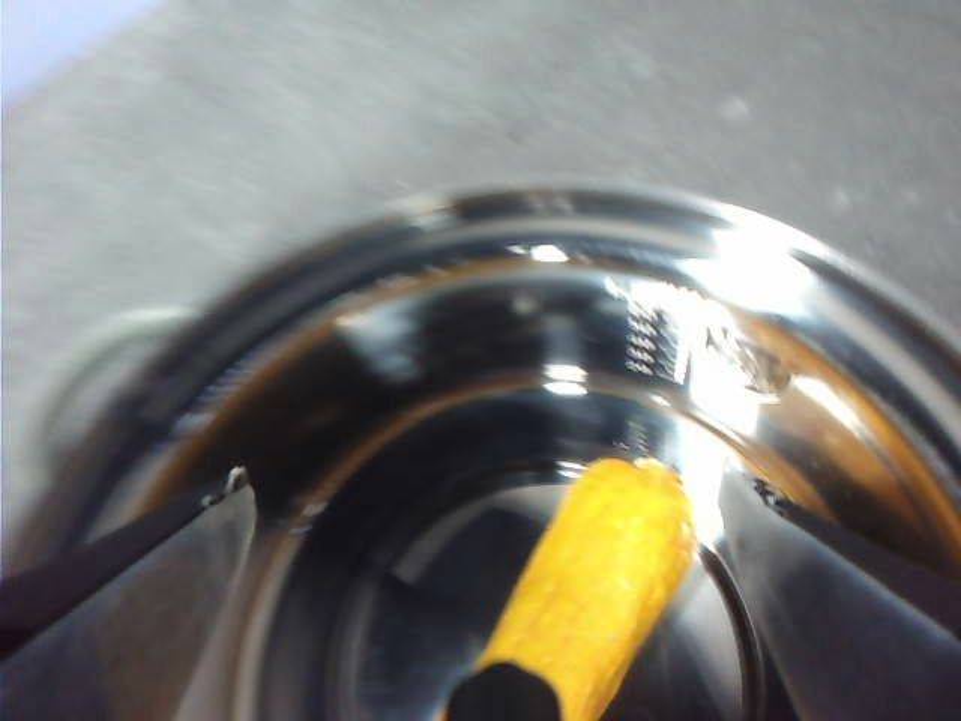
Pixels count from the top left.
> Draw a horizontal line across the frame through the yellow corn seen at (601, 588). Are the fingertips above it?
yes
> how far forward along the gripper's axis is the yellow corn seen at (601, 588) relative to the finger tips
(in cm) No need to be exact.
3
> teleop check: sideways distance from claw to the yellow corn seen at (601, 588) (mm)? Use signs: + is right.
29
